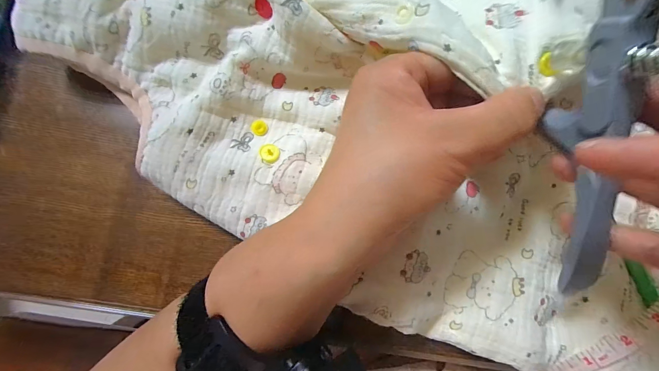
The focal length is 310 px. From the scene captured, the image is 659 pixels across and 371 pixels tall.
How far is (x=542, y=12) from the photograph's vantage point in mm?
146

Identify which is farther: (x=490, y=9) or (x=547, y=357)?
(x=547, y=357)

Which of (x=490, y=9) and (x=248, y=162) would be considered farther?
(x=248, y=162)

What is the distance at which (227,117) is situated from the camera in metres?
0.200

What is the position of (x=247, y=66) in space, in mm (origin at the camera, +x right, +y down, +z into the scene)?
(-52, -76, 196)

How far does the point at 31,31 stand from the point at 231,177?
0.159 m

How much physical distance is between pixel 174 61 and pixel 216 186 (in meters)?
0.086

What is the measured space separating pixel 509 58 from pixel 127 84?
0.752ft

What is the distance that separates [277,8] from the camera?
17.7cm

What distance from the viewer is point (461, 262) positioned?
195 mm

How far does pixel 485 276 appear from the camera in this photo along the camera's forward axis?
0.192 meters

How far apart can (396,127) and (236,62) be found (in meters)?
0.117

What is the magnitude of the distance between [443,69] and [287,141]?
0.333 ft

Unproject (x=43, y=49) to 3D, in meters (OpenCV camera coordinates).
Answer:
(-0.181, -0.086, 0.195)

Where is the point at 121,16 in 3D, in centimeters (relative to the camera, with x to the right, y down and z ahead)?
(-13.2, -10.7, 19.5)

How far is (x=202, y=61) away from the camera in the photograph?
0.668 feet

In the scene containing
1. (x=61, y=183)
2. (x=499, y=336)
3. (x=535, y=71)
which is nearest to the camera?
(x=535, y=71)

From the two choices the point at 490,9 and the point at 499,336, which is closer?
the point at 490,9

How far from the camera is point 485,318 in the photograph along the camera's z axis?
0.187 metres

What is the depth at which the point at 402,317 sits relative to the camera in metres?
0.183

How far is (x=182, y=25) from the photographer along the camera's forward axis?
0.190 meters

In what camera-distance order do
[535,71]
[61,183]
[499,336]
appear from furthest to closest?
[61,183]
[499,336]
[535,71]

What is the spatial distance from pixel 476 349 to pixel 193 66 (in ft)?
0.832
